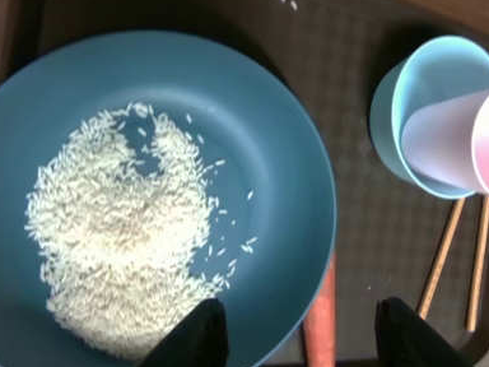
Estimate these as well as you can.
(1) Look at the cup: is the round blue plate at (170,70) to its left or its right in the photo?
Solution: left
(2) To keep away from the orange carrot, should the gripper head left or head right?
Solution: left
(3) In the image, to move the cup to the orange carrot, is the direction down or up?
Solution: down
(4) Name the horizontal direction in the image that the rice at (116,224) should be moved to align with the gripper.
Solution: right
(5) Assuming the rice stays put, should the round blue plate at (170,70) be carried down or up in the picture to reach it?
Solution: down
(6) Given that the light-blue bowl at (450,69) won't move, must the round blue plate at (170,70) go left or right to reach it?
Solution: right
(7) If the gripper travels 400 mm the way it's pointing, do its fingertips stop short of the point level with the cup?
Solution: Nope.
